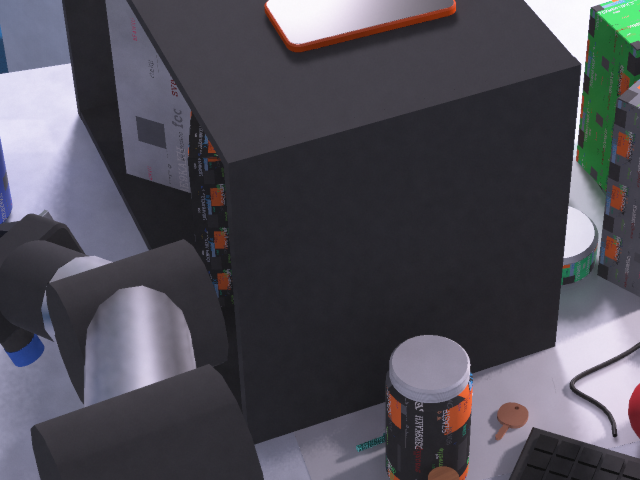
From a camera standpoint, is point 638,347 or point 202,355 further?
point 638,347

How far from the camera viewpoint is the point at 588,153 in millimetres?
1774

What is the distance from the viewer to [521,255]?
1518 millimetres

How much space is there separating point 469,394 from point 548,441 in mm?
119

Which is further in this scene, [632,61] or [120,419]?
[632,61]

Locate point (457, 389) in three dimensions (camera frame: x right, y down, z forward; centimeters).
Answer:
(10.7, 11.7, 141.1)

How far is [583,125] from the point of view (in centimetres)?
176.5

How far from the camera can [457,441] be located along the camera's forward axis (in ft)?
4.751

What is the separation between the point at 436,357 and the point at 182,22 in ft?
1.107

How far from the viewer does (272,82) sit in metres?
1.396

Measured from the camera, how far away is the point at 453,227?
146.3 centimetres

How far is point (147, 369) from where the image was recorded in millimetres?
1074

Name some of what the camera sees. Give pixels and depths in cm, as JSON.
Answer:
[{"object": "jar", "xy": [428, 408], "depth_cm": 141.3}]

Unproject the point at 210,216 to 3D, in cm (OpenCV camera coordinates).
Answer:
(-9.5, -2.0, 157.0)

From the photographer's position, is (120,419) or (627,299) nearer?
(120,419)

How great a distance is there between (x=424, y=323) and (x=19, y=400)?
0.362m

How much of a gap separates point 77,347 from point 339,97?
0.289 meters

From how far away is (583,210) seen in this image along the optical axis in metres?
1.749
